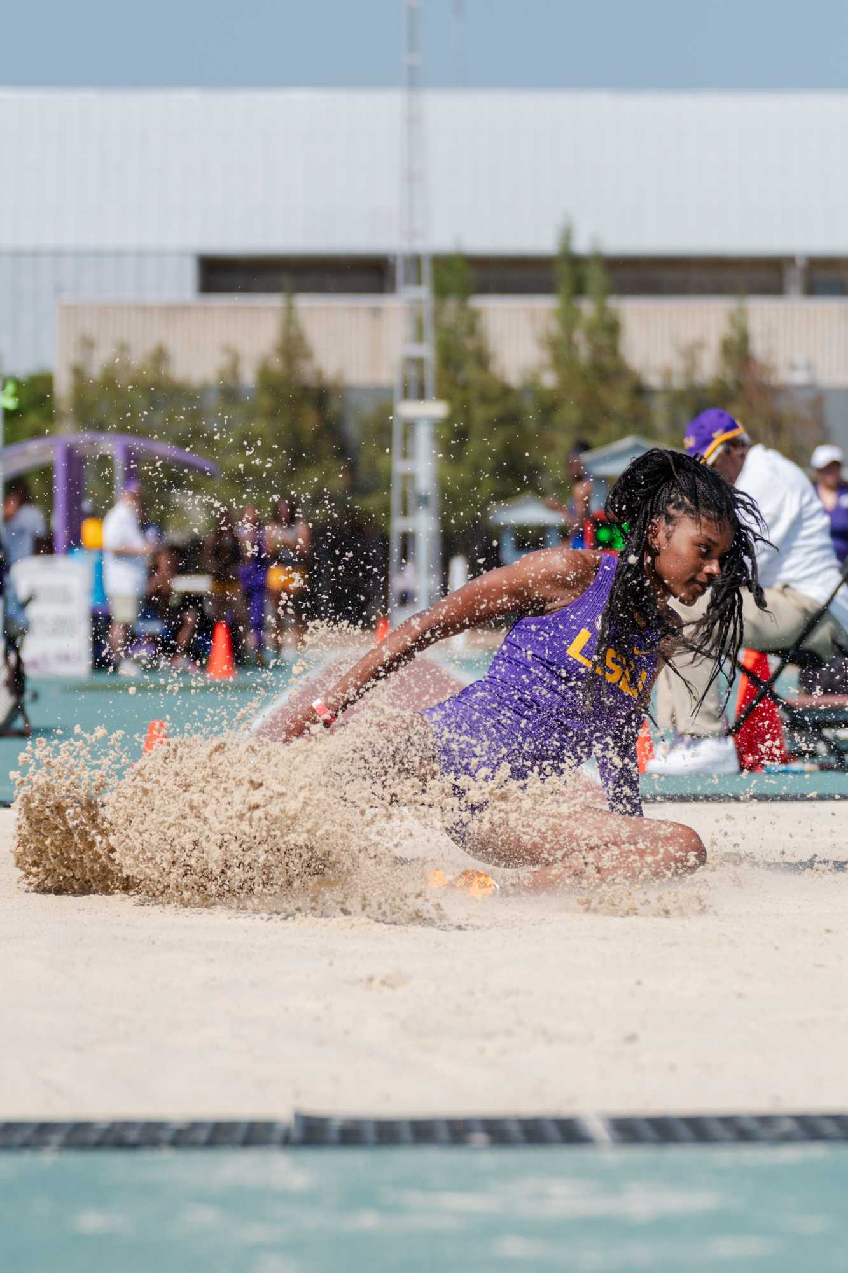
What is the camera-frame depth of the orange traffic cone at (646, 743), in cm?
971.1
